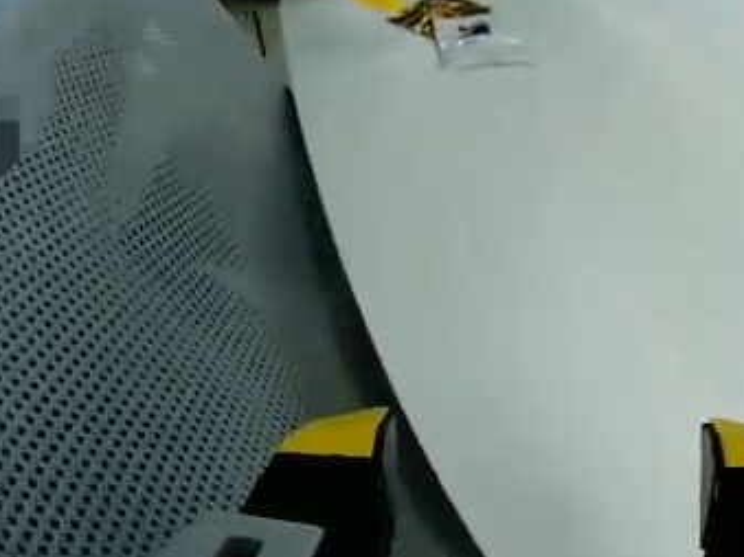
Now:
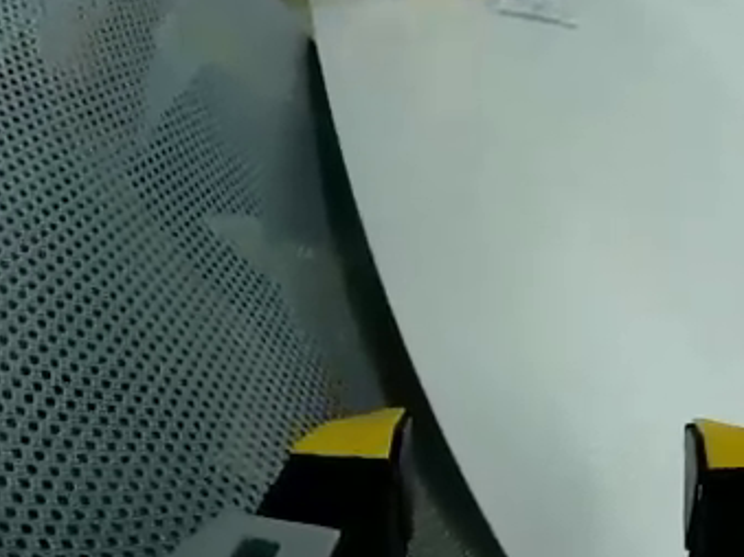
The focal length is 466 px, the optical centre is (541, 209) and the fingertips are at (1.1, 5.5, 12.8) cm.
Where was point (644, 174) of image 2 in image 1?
[614, 198]
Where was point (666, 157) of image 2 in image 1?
[636, 181]
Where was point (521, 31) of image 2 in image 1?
[490, 64]
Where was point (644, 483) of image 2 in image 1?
[634, 494]
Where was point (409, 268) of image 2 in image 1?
[389, 302]
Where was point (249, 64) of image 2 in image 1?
[227, 111]
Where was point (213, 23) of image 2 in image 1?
[191, 71]
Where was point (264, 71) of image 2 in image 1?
[243, 117]
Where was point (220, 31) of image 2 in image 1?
[197, 79]
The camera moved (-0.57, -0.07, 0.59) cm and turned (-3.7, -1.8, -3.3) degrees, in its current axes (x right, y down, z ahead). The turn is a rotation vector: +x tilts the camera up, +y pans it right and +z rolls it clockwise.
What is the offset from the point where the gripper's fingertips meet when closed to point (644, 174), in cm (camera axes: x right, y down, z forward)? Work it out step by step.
Same point in image 1: (614, 198)
Lens distortion: too large to triangulate
Depth by eye ≈ 22.7 cm
Right of the camera = (x - centre x) * depth / focal length = (644 - 541) * 22.7 / 466 = 5.0 cm
Down from the camera = (y - centre y) * depth / focal length = (174 - 209) * 22.7 / 466 = -1.7 cm
From the fingertips = (right, down, depth) - fingertips = (5.0, -1.7, 22.7) - (1.1, 5.5, 12.8) = (3.9, -7.2, 9.9) cm
Between the fingers? no
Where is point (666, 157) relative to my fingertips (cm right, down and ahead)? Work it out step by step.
Same point in image 1: (636, 181)
Lens distortion: too large to triangulate
Depth by eye ≈ 23.7 cm
Right of the camera ≈ 6.5 cm
Down from the camera ≈ -2.7 cm
From the fingertips = (right, down, depth) - fingertips = (6.5, -2.7, 23.7) - (1.1, 5.5, 12.8) = (5.4, -8.2, 10.9) cm
Between the fingers? no
